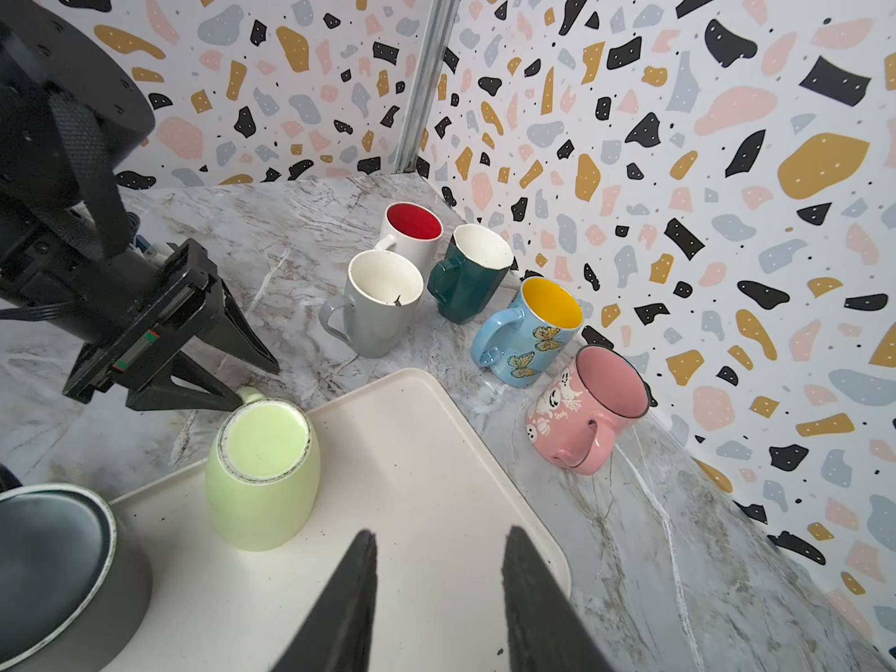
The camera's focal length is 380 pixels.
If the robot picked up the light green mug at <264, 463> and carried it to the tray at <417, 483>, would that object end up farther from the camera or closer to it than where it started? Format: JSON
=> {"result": "farther"}
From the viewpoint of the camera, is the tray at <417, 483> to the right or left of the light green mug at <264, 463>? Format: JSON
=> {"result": "right"}
